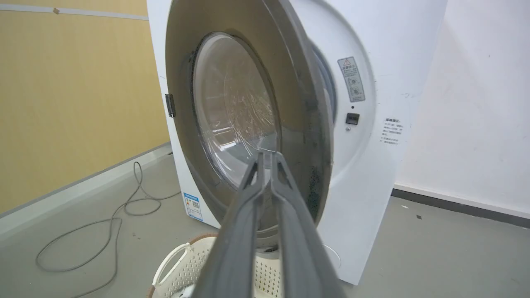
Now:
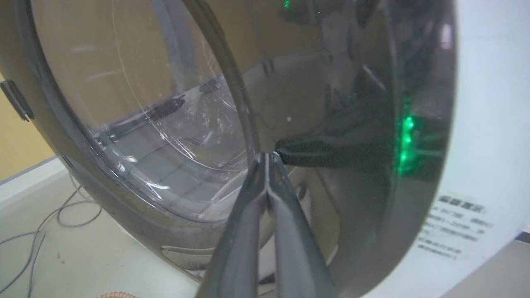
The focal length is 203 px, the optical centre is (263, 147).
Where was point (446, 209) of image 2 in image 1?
[389, 123]
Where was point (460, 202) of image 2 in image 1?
[392, 119]
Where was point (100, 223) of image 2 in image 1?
[162, 212]
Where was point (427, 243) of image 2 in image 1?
[387, 139]
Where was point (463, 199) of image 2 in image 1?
[392, 118]
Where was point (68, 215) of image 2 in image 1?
[132, 207]
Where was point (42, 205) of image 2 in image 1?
[109, 202]
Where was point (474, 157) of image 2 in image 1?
[390, 103]
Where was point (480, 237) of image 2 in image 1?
[401, 132]
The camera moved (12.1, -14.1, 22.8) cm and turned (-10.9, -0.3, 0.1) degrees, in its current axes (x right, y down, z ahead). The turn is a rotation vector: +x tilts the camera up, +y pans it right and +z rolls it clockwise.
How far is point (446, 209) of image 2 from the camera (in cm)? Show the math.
Match in image 1: (389, 123)
Lens distortion: too large to triangulate
Depth ≈ 10.5 cm
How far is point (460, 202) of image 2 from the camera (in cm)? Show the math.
Match in image 1: (392, 119)
Lens distortion: too large to triangulate
Depth ≈ 10.0 cm
